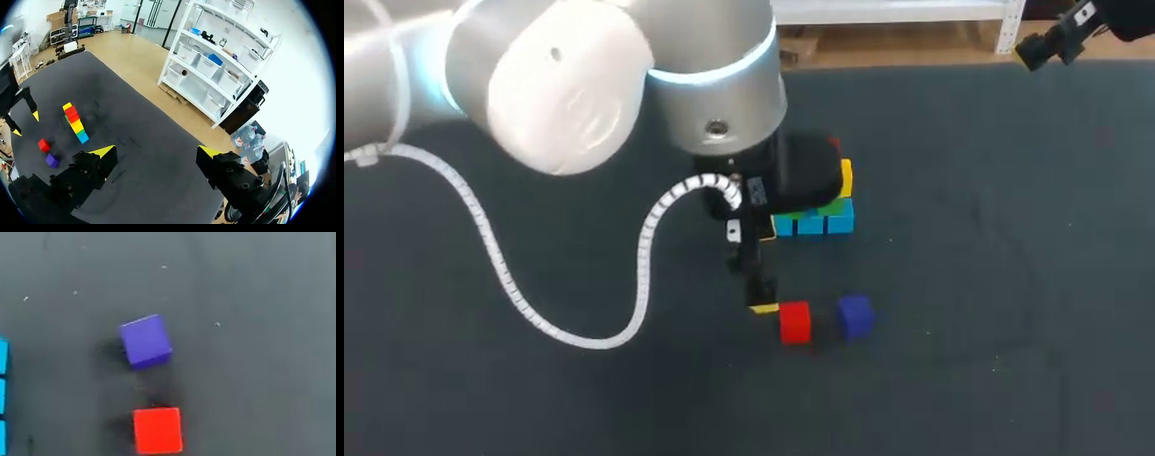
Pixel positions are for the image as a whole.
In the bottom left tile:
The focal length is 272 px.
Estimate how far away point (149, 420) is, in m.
0.177
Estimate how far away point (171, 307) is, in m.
0.221
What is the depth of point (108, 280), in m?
0.227
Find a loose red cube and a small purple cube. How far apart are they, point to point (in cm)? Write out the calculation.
Loose red cube: pixel (157, 432), depth: about 17.6 cm
Small purple cube: pixel (145, 340), depth: about 18.6 cm
Offset in the image plane: about 6.2 cm
Depth offset = 18.6 - 17.6 = 1.0 cm
Straight-line distance = sqrt(offset in the image plane^2 + depth offset^2) = sqrt(6.2^2 + 1.0^2) = 6.3 cm
